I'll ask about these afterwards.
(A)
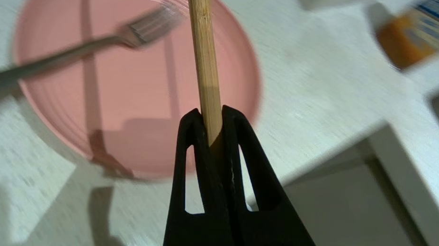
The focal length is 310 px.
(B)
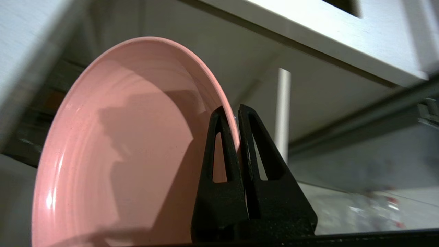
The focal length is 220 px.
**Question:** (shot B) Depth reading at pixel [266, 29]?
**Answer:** Approx. 436 mm

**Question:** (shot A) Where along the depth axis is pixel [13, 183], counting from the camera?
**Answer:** Approx. 190 mm

